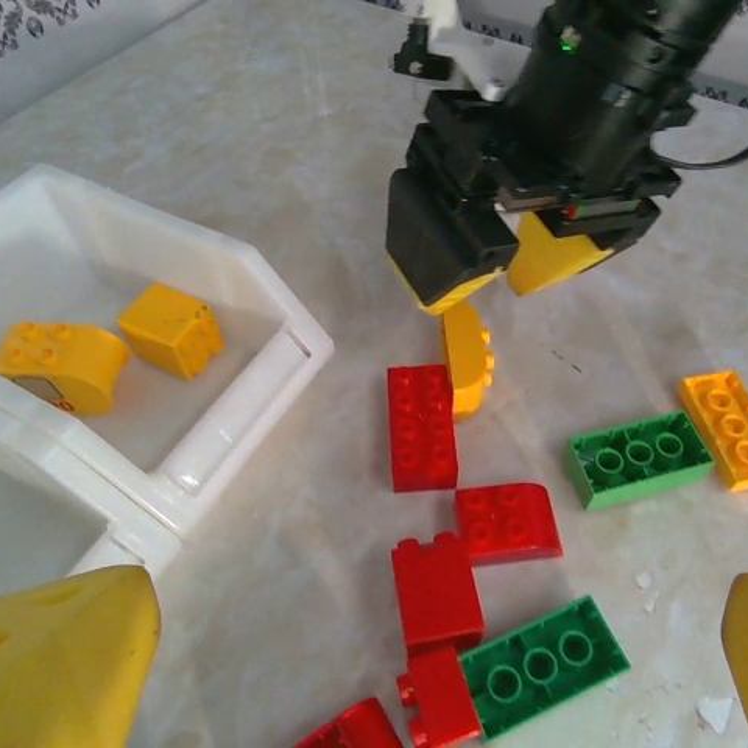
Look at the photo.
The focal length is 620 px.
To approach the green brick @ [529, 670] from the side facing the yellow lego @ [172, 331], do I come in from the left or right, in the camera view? left
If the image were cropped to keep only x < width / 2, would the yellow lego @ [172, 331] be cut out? no
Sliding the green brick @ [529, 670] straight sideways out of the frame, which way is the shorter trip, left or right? right
